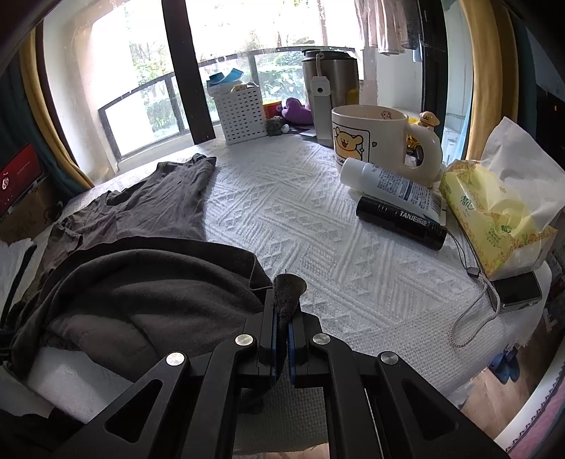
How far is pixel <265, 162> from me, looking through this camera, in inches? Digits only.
13
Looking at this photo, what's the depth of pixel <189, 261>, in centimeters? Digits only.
14
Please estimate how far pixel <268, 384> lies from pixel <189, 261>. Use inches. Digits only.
4
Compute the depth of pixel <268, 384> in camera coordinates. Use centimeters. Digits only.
6
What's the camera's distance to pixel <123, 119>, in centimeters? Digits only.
140
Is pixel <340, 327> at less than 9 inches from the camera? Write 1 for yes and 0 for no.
1
